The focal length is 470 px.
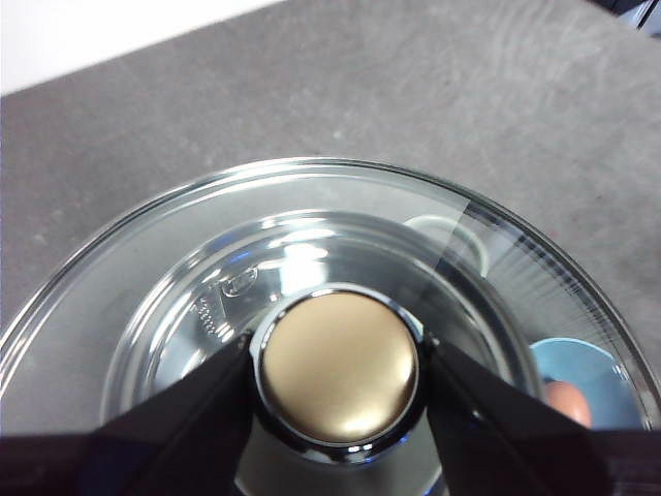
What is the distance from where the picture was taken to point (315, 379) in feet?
0.344

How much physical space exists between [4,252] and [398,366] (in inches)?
18.38

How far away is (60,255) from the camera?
0.443m

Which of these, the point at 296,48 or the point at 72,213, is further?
the point at 296,48

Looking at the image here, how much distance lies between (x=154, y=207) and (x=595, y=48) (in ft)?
2.410

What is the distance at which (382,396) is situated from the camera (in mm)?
103

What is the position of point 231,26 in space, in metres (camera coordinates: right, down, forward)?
(-0.151, -0.316, 0.668)

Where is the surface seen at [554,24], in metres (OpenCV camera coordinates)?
(0.334, -0.348, 0.729)

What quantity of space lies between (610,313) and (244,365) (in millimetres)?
142

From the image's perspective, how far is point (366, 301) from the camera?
0.116 metres

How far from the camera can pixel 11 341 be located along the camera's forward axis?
0.169 metres

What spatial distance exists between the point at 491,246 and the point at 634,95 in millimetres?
586

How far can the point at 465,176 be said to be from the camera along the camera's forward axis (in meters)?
0.537

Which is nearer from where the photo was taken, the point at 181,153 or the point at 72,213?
the point at 72,213

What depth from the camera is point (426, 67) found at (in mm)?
645

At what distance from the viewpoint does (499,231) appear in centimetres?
20.9

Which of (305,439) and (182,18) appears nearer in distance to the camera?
(305,439)
